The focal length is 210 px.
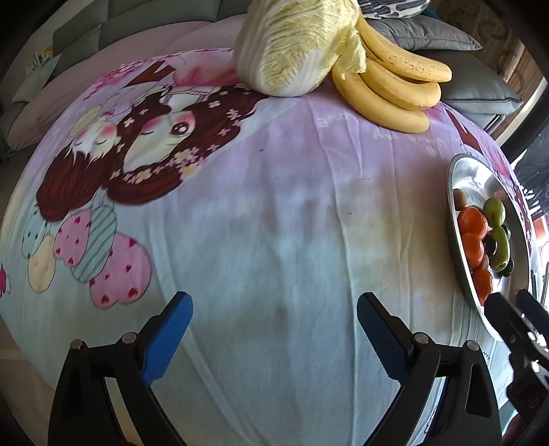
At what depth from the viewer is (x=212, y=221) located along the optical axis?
0.500ft

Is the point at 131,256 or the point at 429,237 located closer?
the point at 131,256

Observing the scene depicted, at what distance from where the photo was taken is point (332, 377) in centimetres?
11.6

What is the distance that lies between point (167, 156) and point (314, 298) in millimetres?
180

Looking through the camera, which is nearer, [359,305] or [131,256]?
[359,305]

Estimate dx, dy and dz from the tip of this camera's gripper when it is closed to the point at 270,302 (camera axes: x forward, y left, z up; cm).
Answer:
(0.4, 0.2, -0.9)

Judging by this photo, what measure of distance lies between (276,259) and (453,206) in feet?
0.550

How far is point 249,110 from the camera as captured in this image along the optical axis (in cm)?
19.9

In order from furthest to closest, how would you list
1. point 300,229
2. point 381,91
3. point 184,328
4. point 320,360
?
1. point 381,91
2. point 300,229
3. point 320,360
4. point 184,328

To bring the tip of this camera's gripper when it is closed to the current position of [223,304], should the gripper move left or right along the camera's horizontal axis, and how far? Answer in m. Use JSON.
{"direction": "left", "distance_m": 0.033}

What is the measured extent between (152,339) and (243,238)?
0.314 feet

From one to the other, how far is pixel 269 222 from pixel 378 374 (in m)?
0.143

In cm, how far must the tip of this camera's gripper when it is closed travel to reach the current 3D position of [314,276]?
3.1

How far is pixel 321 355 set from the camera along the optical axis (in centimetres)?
12.2

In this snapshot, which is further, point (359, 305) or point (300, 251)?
point (300, 251)

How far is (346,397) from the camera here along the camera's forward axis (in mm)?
109

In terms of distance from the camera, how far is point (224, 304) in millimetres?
132

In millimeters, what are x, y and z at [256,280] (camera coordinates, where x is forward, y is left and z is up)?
(139, 12, -30)

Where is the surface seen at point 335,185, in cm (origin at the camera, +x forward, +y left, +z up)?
(17.1, -5.3, 4.3)

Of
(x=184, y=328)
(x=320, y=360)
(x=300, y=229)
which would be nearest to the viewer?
(x=184, y=328)

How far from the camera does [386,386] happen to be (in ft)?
0.364

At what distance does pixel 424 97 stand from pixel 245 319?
0.316m

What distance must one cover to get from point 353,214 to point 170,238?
0.145 m

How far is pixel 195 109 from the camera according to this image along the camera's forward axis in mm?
195

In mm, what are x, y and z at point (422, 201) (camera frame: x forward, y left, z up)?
(173, -152, 35)

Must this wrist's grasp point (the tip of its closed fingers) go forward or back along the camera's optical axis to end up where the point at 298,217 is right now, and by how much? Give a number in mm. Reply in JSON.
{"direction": "forward", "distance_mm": 28}

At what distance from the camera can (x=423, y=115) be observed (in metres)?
0.205
